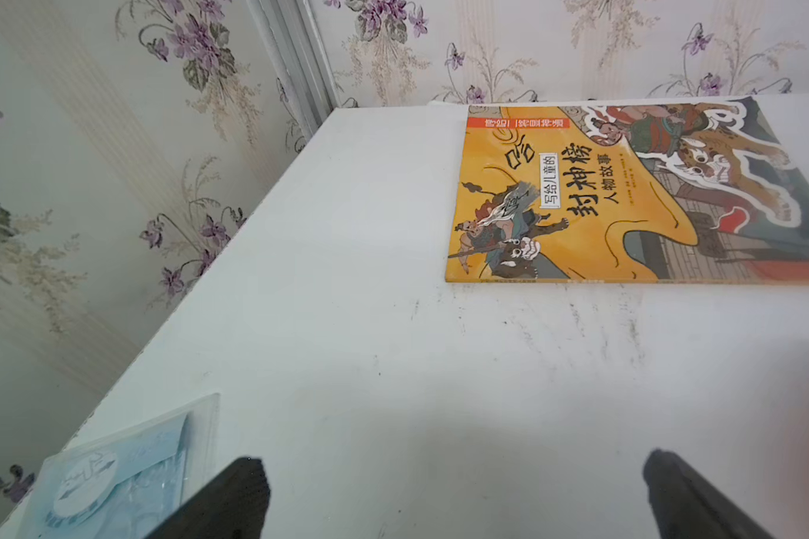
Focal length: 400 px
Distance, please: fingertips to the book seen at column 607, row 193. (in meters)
About 0.227 metres
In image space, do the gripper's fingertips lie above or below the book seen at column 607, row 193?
Below
